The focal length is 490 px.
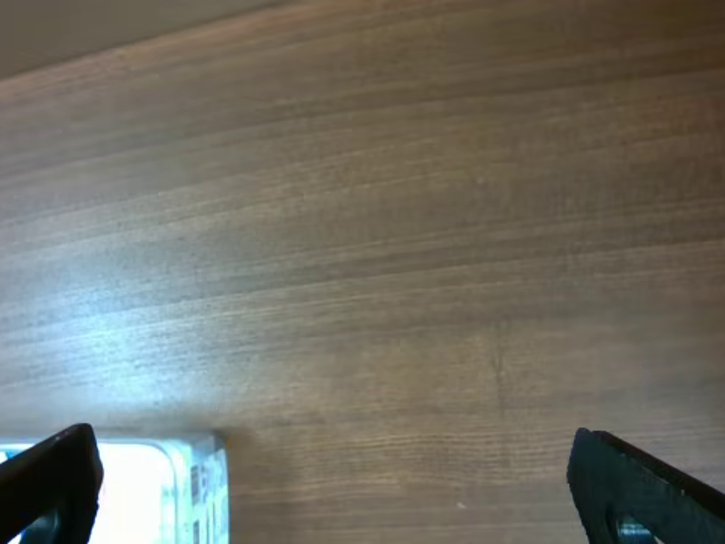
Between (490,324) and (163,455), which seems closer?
(163,455)

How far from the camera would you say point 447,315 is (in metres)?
0.347

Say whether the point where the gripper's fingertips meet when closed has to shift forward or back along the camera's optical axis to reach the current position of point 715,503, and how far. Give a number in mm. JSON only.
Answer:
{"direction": "back", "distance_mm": 30}

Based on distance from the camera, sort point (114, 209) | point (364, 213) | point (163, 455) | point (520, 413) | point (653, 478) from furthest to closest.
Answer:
point (114, 209) > point (364, 213) > point (520, 413) > point (163, 455) > point (653, 478)

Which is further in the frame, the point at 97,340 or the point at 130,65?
the point at 130,65

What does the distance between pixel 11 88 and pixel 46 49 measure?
0.056 meters

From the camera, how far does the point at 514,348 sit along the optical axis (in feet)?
1.109

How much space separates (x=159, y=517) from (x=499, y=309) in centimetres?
26.3

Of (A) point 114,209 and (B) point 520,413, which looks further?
(A) point 114,209

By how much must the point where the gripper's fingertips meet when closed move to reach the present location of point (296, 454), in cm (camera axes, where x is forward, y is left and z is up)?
(25.2, 4.4, -9.5)

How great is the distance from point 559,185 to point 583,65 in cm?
9.3

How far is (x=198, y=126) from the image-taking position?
397 mm

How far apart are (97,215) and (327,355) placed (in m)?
0.226

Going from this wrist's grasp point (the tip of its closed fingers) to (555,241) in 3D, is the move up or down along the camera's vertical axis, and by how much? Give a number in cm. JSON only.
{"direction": "up", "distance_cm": 5.6}

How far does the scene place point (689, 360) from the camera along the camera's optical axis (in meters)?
0.322

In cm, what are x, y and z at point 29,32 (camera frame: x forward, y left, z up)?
(39.0, 27.4, 19.7)

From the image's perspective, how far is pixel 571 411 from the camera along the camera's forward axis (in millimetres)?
327

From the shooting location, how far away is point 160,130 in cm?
40.2

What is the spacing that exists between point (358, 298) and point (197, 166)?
0.171 m

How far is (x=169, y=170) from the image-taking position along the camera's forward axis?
1.296 ft

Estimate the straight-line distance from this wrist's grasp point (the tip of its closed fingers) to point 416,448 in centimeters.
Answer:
26.0

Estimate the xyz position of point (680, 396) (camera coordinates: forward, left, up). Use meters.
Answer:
(0.320, -0.205, -0.080)

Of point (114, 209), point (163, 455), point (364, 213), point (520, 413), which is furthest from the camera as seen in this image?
point (114, 209)

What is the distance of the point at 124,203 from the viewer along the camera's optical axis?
0.396m

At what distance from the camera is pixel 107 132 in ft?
1.342

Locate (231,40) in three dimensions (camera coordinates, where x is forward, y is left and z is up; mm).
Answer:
(405, 109, 194)

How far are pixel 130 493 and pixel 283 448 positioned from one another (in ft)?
0.338
